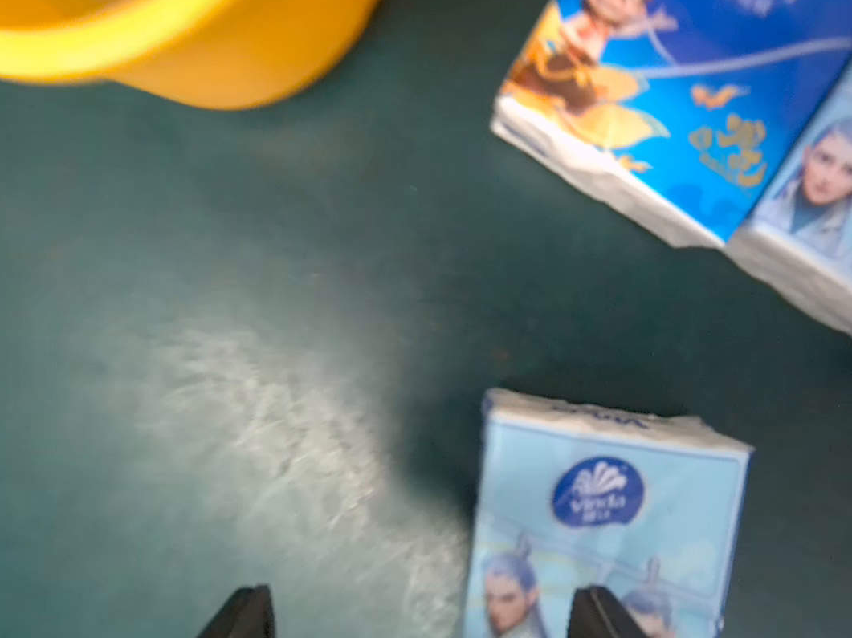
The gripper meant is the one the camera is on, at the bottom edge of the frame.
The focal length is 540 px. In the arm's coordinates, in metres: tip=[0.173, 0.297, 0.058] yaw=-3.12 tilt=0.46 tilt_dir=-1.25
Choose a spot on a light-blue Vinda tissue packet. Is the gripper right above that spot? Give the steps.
Light-blue Vinda tissue packet: pixel (608, 514)
Where the gripper would land: (427, 522)
Error right in the picture ~ 0.039 m
Error up in the picture ~ 0.015 m
Picture right, in the arm's axes = (cos(yaw), sin(yaw)) = (cos(-3.12), sin(-3.12)) = (-1.000, -0.022)
Picture up, in the arm's axes = (-sin(yaw), cos(yaw)) = (0.022, -1.000)
Move = error right * picture right + error up * picture up = 0.039 * (-1.000, -0.022) + 0.015 * (0.022, -1.000) = (-0.039, -0.016) m
New position = tip + move = (0.173, 0.297) + (-0.039, -0.016) = (0.134, 0.281) m
Length of the move = sqrt((-0.039)**2 + (-0.016)**2) = 0.042 m
Lined up (within 0.02 m)? 0.042 >= 0.02, so no
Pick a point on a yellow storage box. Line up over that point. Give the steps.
Yellow storage box: pixel (152, 26)
Where the gripper would land: (427, 522)
Error right in the picture ~ -0.033 m
Error up in the picture ~ 0.091 m
Picture right, in the arm's axes = (cos(yaw), sin(yaw)) = (cos(-3.12), sin(-3.12)) = (-1.000, -0.022)
Picture up, in the arm's axes = (-sin(yaw), cos(yaw)) = (0.022, -1.000)
Move = error right * picture right + error up * picture up = -0.033 * (-1.000, -0.022) + 0.091 * (0.022, -1.000) = (0.035, -0.090) m
New position = tip + move = (0.173, 0.297) + (0.035, -0.090) = (0.208, 0.207) m
Length of the move = sqrt(0.035**2 + (-0.090)**2) = 0.097 m
Lined up before the move (within 0.02 m)? 0.097 >= 0.02, so no
